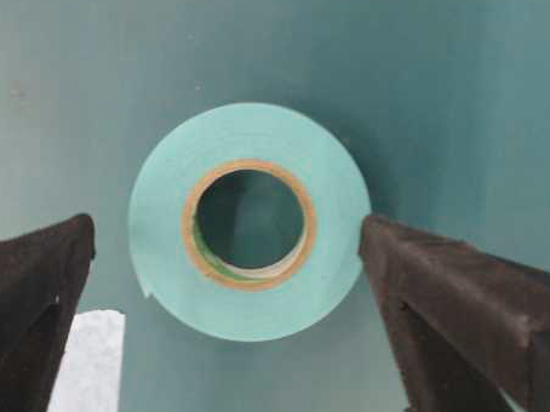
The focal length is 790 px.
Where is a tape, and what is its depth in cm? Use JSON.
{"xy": [231, 302], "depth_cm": 17.9}
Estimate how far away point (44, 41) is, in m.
0.187
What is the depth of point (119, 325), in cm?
19.6
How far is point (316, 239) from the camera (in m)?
0.174
